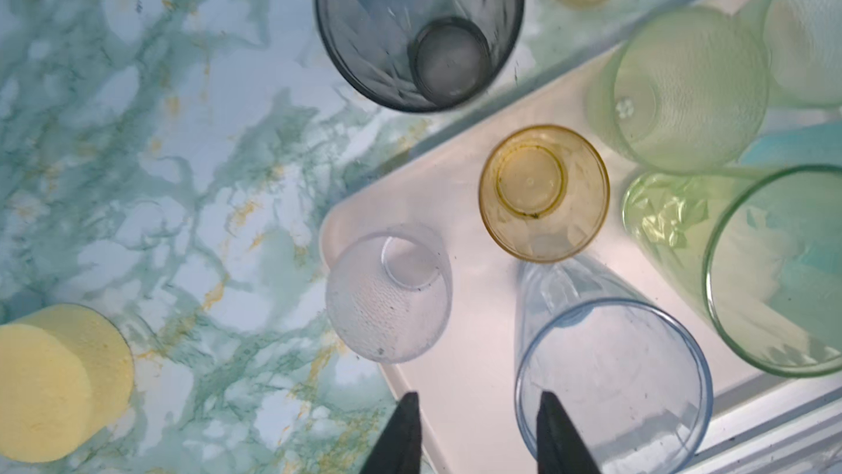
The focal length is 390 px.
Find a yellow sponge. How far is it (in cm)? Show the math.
Location: (48, 367)
Edge pixels: (21, 318), (74, 450)
Size in pixels = sqrt((74 - 21)^2 + (450 - 318)^2) = 142 px
Real size: about 10.0 cm
Distance from the camera = focal length * real size / size in pixels = 390 * 10.0 / 142 = 27.5 cm
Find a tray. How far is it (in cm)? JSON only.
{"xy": [460, 377], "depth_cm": 31.5}
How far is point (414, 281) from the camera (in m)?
0.225
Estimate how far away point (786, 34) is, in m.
0.205
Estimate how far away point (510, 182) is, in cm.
29.3
